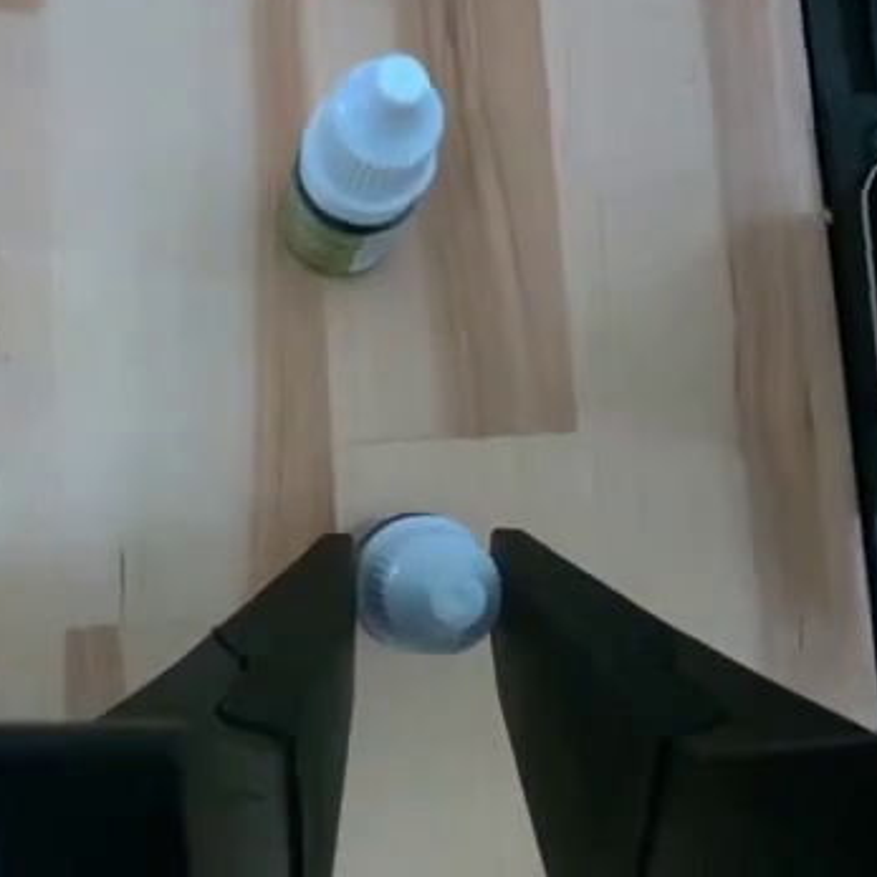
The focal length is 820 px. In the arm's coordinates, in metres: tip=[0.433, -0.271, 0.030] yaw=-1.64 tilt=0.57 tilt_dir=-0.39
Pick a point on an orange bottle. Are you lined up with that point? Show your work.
Orange bottle: pixel (423, 582)
Spot straight below the gripper: (430, 572)
Offset right in the picture ≈ -0.005 m
Offset up in the picture ≈ -0.001 m
Picture right, in the arm's axes = (cos(yaw), sin(yaw)) = (cos(-1.64), sin(-1.64)) = (-0.069, -0.998)
Picture up, in the arm's axes = (-sin(yaw), cos(yaw)) = (0.998, -0.069)
Move = offset right · picture right + offset up · picture up = -0.005 · (-0.069, -0.998) + (-0.001) · (0.998, -0.069) = (-0.001, 0.005) m
Target = tip + move = (0.433, -0.271) + (-0.001, 0.005) = (0.432, -0.266) m
Length of the move = √((-0.001)² + 0.005²) = 0.005 m
Lined up (within 0.02 m)? 0.005 < 0.02, so yes
